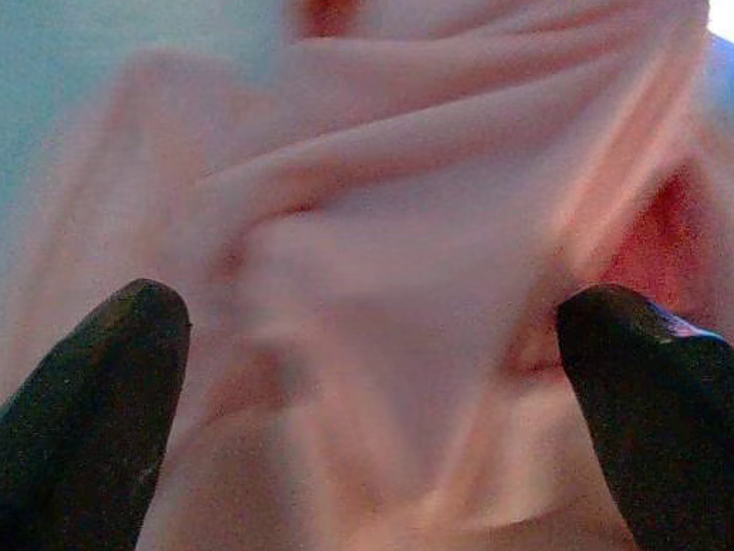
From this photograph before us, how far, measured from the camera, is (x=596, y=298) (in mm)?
91

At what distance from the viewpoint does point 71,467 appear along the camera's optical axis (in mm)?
60

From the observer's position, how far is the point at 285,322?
10.8 cm

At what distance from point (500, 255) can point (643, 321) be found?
0.88 inches

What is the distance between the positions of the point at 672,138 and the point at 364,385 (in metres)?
0.067

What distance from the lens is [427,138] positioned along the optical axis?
0.377 ft

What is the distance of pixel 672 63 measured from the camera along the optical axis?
0.317 ft

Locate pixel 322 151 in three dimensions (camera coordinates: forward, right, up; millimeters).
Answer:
(118, -9, 26)

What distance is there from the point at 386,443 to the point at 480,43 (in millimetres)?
79

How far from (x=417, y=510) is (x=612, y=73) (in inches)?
3.13

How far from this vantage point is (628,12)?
10.1 centimetres

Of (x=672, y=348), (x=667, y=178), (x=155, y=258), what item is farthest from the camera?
(x=155, y=258)

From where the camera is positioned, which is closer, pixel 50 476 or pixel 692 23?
pixel 50 476

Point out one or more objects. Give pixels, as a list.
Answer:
- pink cloth (451, 222)

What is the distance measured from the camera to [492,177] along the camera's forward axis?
0.104 meters

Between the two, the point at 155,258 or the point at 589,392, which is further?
the point at 155,258

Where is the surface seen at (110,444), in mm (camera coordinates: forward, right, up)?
(68, -31, -20)

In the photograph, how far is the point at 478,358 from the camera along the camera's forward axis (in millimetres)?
88
